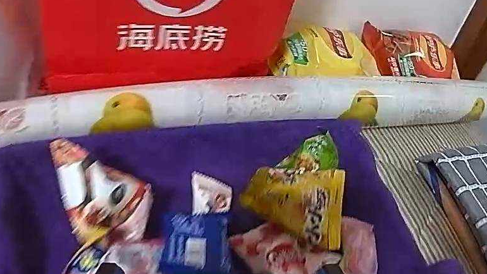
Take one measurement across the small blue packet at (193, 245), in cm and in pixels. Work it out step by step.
True size ≈ 4.3 cm
Edge pixels: (164, 245), (228, 245)
Size in pixels = 228 - 164 = 64 px
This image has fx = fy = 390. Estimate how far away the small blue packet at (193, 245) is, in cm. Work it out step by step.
Distance from the camera = focal length * true size / size in pixels = 390 * 4.3 / 64 = 26.2 cm
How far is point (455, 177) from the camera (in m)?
0.374
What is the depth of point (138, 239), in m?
0.256
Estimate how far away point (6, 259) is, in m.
0.227
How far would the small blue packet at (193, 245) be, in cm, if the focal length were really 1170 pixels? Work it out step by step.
Distance from the camera = focal length * true size / size in pixels = 1170 * 4.3 / 64 = 78.6 cm
